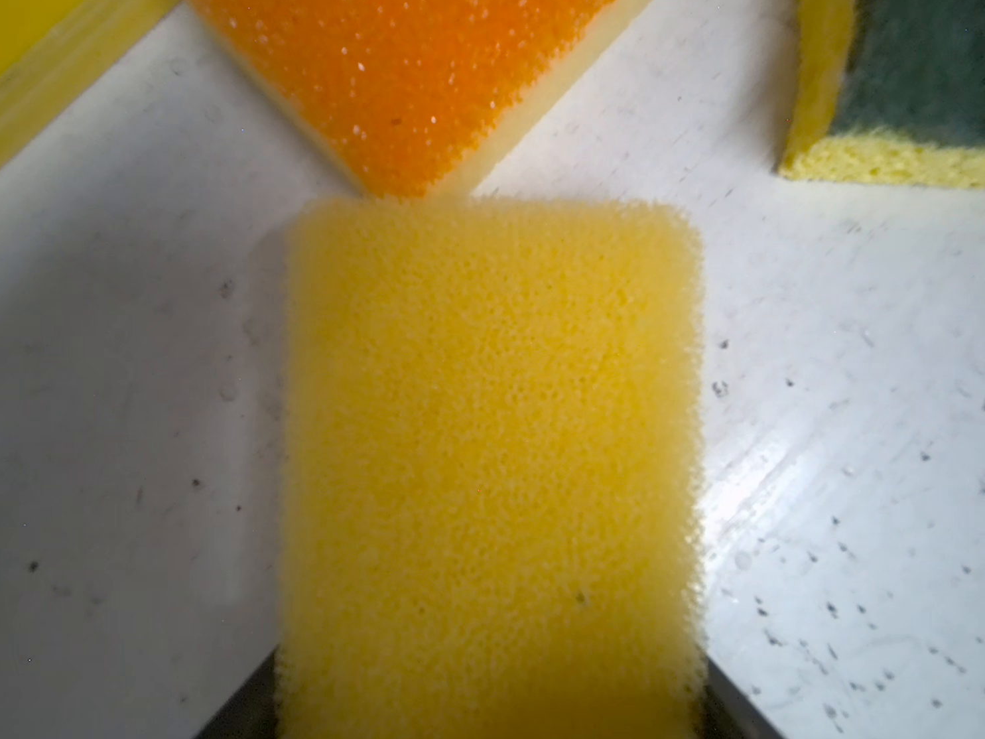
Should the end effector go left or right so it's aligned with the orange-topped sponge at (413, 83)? left
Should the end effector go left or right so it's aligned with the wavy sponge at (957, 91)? right
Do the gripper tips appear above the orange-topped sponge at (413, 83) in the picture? no
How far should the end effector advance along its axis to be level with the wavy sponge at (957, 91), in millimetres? 32 mm
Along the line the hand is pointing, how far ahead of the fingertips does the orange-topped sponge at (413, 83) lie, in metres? 0.036 m
